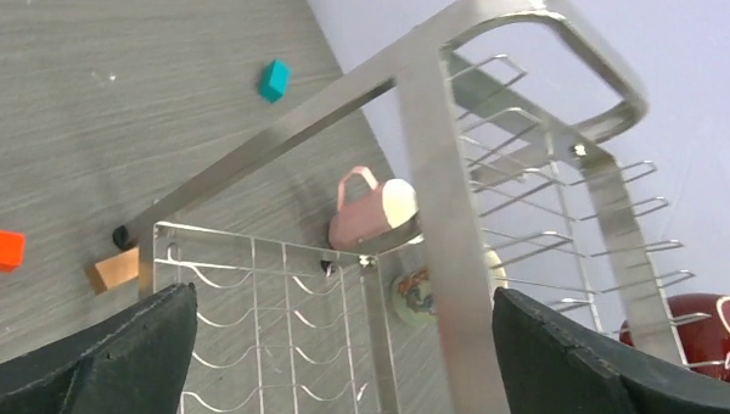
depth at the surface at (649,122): 68.7 centimeters.
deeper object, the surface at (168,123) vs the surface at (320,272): The surface at (320,272).
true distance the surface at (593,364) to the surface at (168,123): 56.0 centimeters.
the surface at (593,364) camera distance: 8.8 centimeters.
